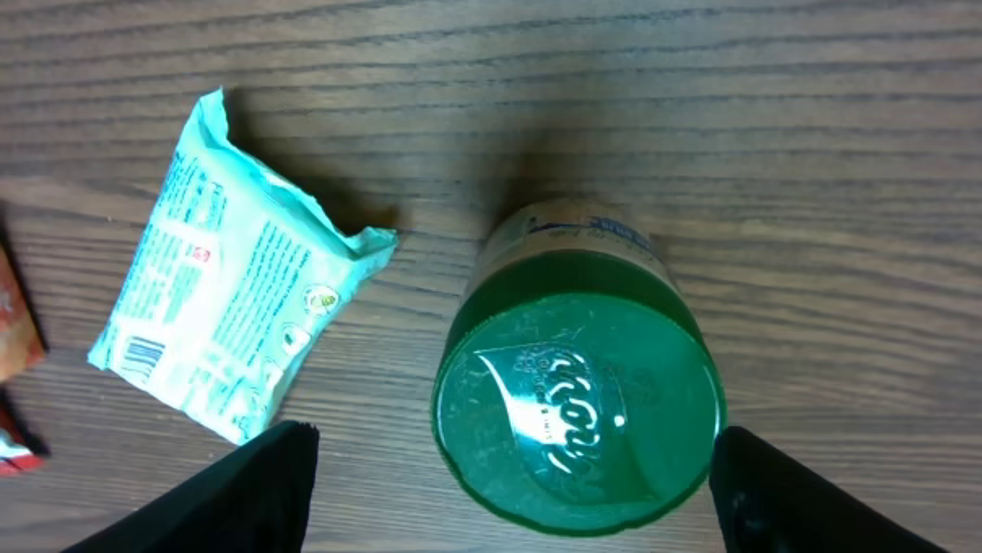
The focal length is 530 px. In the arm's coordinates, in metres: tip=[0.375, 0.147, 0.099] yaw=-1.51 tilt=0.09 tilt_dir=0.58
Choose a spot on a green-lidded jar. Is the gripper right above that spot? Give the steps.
Green-lidded jar: pixel (579, 404)
Going straight down, the gripper lands at: (518, 399)
Gap right in the image: about 0.013 m
Gap up in the image: about 0.000 m
Image right, in the arm's axes = (cos(yaw), sin(yaw)) = (cos(-1.51), sin(-1.51)) = (0.061, -0.998)
Image up, in the arm's axes = (-sin(yaw), cos(yaw)) = (0.998, 0.061)
Move = gap right * image right + gap up * image up = 0.013 * (0.061, -0.998) + 0.000 * (0.998, 0.061) = (0.001, -0.013) m
Goal = tip + move = (0.375, 0.147) + (0.001, -0.013) = (0.376, 0.134) m
Distance to move = sqrt(0.001^2 + (-0.013)^2) = 0.013 m
Lined up (within 0.02 m)? 0.013 < 0.02, so yes
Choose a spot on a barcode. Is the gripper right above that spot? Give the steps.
Barcode: pixel (142, 355)
Going straight down, the gripper lands at: (518, 399)
Gap right in the image: about -0.145 m
Gap up in the image: about -0.037 m (measured parallel to the ground, though from here the point appears above the landing spot)
Image right, in the arm's axes = (cos(yaw), sin(yaw)) = (cos(-1.51), sin(-1.51)) = (0.061, -0.998)
Image up, in the arm's axes = (-sin(yaw), cos(yaw)) = (0.998, 0.061)
Move = gap right * image right + gap up * image up = -0.145 * (0.061, -0.998) + (-0.037) * (0.998, 0.061) = (-0.046, 0.142) m
Goal = tip + move = (0.375, 0.147) + (-0.046, 0.142) = (0.329, 0.289) m
Distance to move = sqrt((-0.046)^2 + 0.142^2) = 0.149 m
Lined up (within 0.02 m)? 0.149 >= 0.02, so no
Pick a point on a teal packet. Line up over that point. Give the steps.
Teal packet: pixel (247, 269)
Going straight down, the gripper lands at: (518, 399)
Gap right in the image: about -0.093 m
Gap up in the image: about 0.002 m
Image right, in the arm's axes = (cos(yaw), sin(yaw)) = (cos(-1.51), sin(-1.51)) = (0.061, -0.998)
Image up, in the arm's axes = (-sin(yaw), cos(yaw)) = (0.998, 0.061)
Move = gap right * image right + gap up * image up = -0.093 * (0.061, -0.998) + 0.002 * (0.998, 0.061) = (-0.004, 0.093) m
Goal = tip + move = (0.375, 0.147) + (-0.004, 0.093) = (0.371, 0.240) m
Distance to move = sqrt((-0.004)^2 + 0.093^2) = 0.093 m
Lined up already (within 0.02 m)? 0.093 >= 0.02, so no
